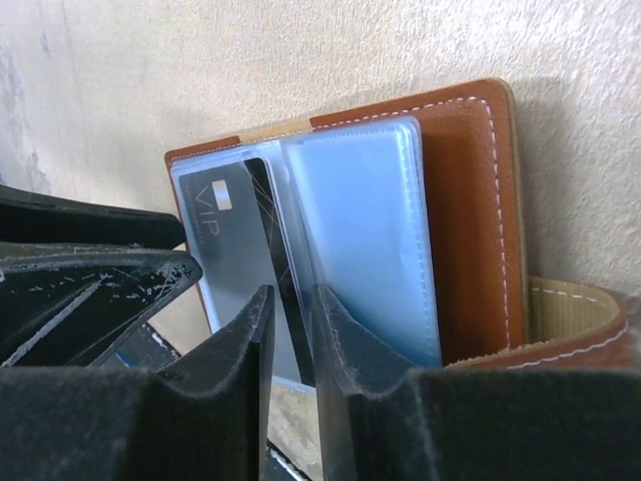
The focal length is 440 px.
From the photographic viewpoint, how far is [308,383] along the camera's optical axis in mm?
154

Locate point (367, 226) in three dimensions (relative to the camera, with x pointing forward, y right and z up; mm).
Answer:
(113, 12, 3)

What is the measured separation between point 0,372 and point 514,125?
3.53 inches

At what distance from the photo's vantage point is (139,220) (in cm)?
17.9

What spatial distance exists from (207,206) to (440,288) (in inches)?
3.80

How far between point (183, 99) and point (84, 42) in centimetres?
10.5

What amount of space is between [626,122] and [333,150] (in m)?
0.061

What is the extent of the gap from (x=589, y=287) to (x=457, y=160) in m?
0.037

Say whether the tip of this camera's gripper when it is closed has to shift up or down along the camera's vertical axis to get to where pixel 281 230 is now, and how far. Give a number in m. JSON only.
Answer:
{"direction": "up", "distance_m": 0.021}

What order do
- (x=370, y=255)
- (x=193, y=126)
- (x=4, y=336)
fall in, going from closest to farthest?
(x=370, y=255), (x=4, y=336), (x=193, y=126)

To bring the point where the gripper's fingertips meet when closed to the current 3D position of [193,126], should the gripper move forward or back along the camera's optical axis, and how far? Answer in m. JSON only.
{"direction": "forward", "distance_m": 0.033}

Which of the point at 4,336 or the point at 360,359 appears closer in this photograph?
the point at 360,359

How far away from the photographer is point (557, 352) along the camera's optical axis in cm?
8.2

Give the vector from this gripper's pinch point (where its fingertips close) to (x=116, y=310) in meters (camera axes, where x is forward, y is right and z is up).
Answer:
(0.003, -0.064, -0.007)

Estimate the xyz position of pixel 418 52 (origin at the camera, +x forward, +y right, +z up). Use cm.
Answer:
(10.4, 2.3, 4.4)

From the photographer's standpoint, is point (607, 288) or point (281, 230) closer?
point (607, 288)

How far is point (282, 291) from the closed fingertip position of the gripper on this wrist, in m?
0.003

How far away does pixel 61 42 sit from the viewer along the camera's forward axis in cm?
26.1

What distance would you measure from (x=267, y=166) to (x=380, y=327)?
0.061 meters

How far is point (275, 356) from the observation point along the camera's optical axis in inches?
6.24

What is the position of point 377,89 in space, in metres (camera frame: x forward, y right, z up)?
(0.115, 0.015, 0.039)

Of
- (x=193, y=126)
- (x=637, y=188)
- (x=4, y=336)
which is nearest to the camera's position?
(x=637, y=188)

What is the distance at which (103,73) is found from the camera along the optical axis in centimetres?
23.1

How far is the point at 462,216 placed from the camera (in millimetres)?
99

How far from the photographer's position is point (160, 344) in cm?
29.3

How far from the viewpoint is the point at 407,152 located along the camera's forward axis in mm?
96
